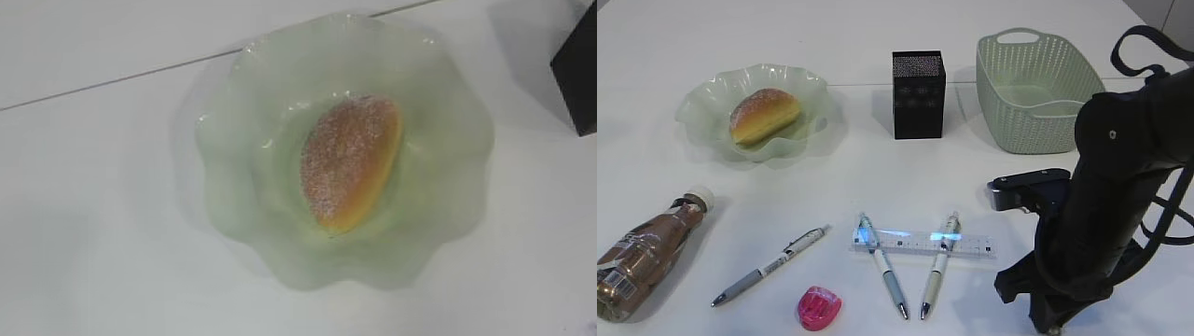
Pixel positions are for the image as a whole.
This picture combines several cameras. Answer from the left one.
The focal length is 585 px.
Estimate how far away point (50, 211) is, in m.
0.473
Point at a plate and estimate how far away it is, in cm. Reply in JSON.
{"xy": [446, 204], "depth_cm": 45.0}
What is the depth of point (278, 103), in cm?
47.5
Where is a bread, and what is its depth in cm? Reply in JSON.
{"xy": [350, 159], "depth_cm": 41.3}
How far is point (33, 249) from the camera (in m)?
0.466
